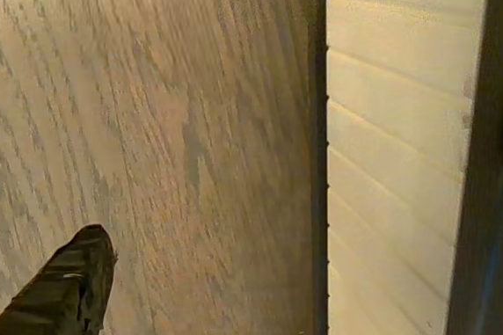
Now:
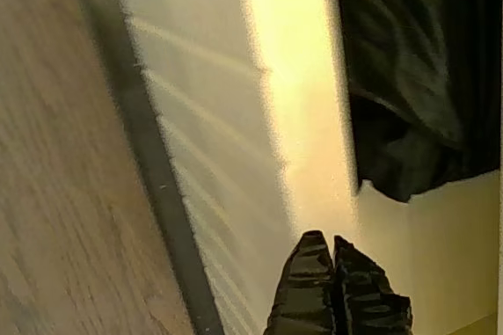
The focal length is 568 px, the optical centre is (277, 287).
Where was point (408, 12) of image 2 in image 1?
out of view
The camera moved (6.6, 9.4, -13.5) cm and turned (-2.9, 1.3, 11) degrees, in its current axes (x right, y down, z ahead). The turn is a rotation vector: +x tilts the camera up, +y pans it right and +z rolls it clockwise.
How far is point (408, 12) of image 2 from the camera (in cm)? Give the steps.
Same point in image 1: out of view, so can't triangulate
Estimated depth ≈ 18.4 cm
